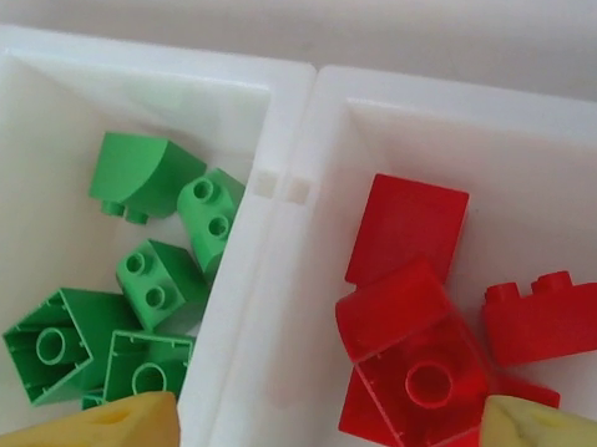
Prompt: depth from camera for the point at (560, 311)
Answer in a sentence.
Response: The point at (560, 311) sits 13.6 centimetres from the camera.

Prompt: Estimate how far from the lens the tray at (291, 182) is. Answer in a sentence.
Response: The distance from the camera to the tray at (291, 182) is 12.7 centimetres.

Prompt: depth of the point at (377, 314)
Answer in a sentence.
Response: The camera is separated from the point at (377, 314) by 13.7 centimetres.

